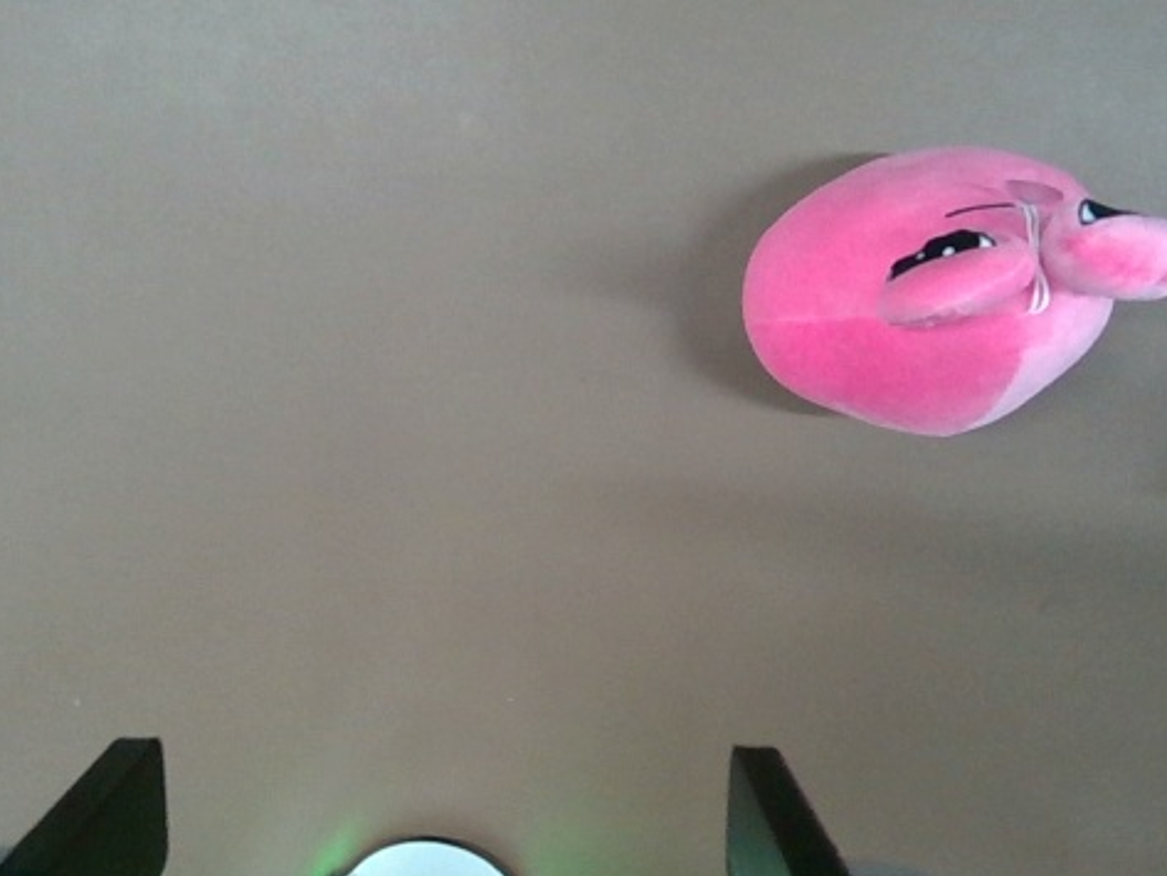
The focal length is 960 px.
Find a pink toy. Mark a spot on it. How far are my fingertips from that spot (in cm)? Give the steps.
Where the fingertips would meet: at (448, 806), depth ≈ 16.4 cm
Pink toy: at (936, 285), depth ≈ 38.7 cm
Ahead = object depth − fingertip depth = 38.7 − 16.4 = 22.3 cm
Right of the fingertips ≈ 18.4 cm
Down from the fingertips ≈ -12.7 cm
Distance = √(ahead² + right² + down²) = √(22.3² + 18.4² + (-12.7)²) = 31.6 cm
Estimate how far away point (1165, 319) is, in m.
0.543
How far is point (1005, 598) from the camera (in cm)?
59.8
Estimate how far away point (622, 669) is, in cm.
64.1
